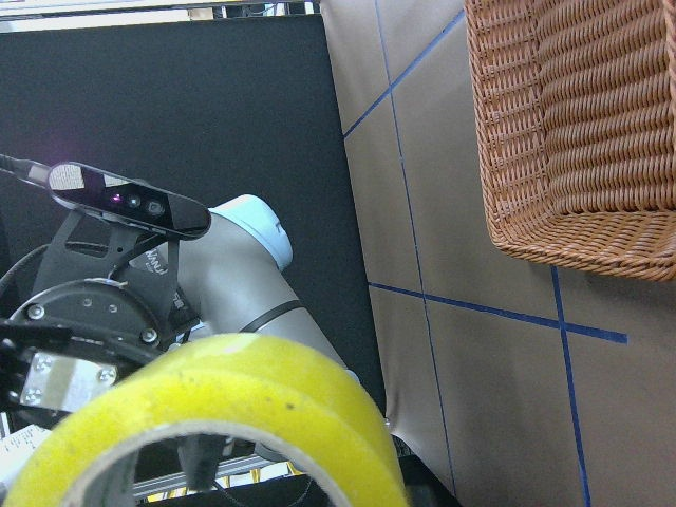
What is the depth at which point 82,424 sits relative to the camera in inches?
4.44

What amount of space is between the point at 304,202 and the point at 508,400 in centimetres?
79.3

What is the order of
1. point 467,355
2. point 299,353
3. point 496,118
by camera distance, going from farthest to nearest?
point 467,355
point 496,118
point 299,353

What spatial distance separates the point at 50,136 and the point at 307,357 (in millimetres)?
1305

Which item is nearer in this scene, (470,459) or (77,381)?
(77,381)

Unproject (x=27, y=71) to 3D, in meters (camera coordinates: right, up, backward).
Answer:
(-0.757, 0.439, -1.182)

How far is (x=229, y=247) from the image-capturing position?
1.346ft

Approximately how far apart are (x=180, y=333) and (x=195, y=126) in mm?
983

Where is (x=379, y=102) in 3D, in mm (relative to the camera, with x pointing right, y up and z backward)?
(82, 304, -997)

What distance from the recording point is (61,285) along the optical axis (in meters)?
0.292

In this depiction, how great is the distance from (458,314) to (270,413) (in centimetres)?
72.3

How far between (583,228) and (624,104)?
0.110m

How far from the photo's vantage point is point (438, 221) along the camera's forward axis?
0.818 metres

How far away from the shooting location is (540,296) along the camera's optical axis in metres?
0.575

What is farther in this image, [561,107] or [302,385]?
[561,107]

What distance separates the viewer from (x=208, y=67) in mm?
1270

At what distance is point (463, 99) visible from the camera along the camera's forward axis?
67.3 centimetres

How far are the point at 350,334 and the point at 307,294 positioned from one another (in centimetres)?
16.2

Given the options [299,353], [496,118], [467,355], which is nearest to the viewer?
[299,353]

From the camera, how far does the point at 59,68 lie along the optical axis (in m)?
1.196

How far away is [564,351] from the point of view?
0.548 m

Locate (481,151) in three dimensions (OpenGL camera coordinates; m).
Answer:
(0.151, 0.107, -0.520)

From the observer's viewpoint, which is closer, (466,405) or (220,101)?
(466,405)
